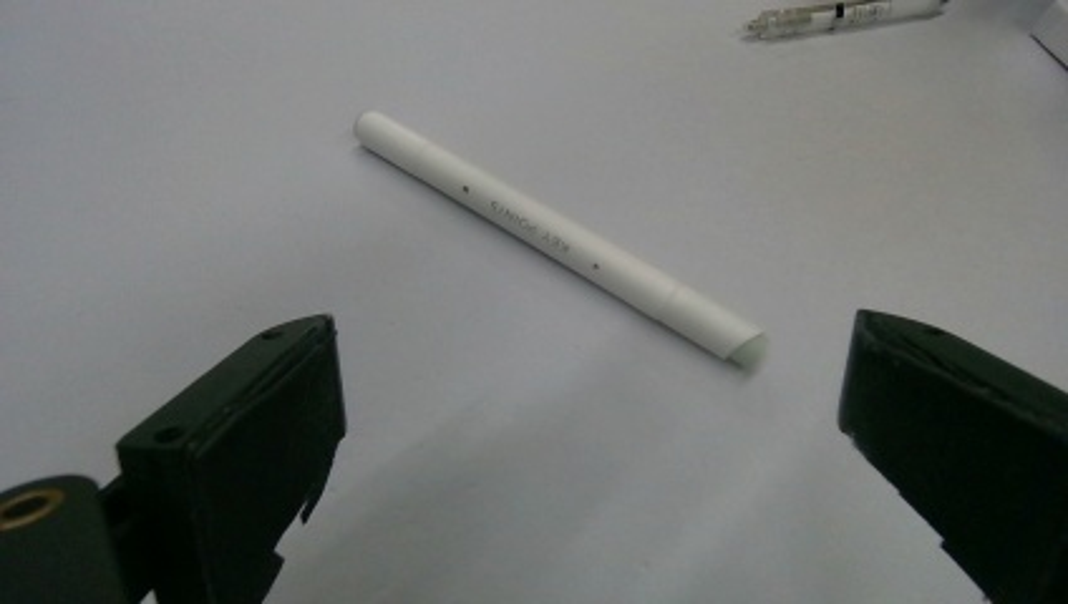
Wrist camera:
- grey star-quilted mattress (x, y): not visible
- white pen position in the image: (555, 235)
